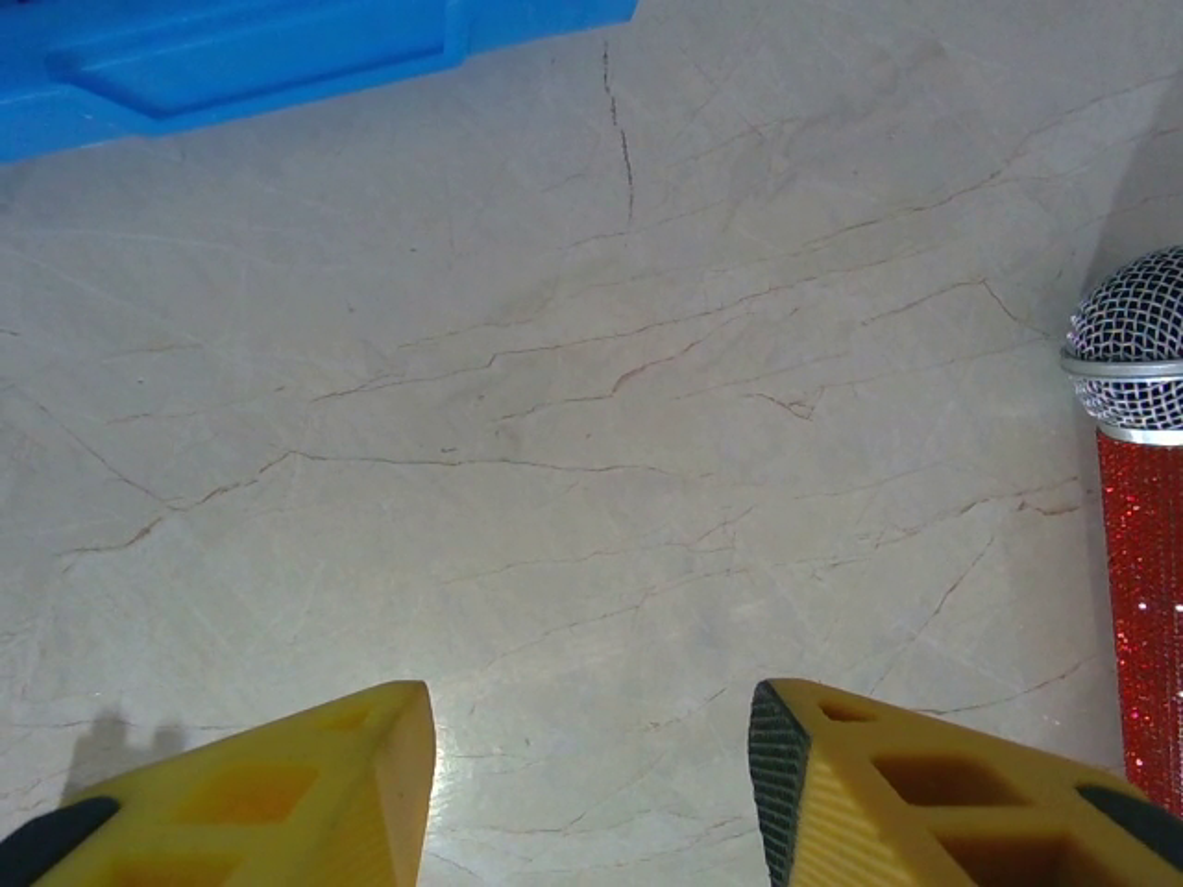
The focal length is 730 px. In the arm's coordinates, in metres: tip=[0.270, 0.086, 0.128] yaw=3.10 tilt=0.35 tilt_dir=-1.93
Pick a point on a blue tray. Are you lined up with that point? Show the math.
Blue tray: pixel (222, 65)
Going straight down, the gripper lands at: (545, 518)
Error right in the picture: about -0.064 m
Error up in the picture: about 0.104 m
Picture right, in the arm's axes = (cos(yaw), sin(yaw)) = (cos(3.10), sin(3.10)) = (-0.999, 0.042)
Picture up, in the arm's axes = (-sin(yaw), cos(yaw)) = (-0.042, -0.999)
Move = error right * picture right + error up * picture up = -0.064 * (-0.999, 0.042) + 0.104 * (-0.042, -0.999) = (0.060, -0.107) m
New position = tip + move = (0.270, 0.086) + (0.060, -0.107) = (0.330, -0.021) m
Length of the move = sqrt(0.060^2 + (-0.107)^2) = 0.123 m
Lined up (within 0.02 m)? 0.123 >= 0.02, so no
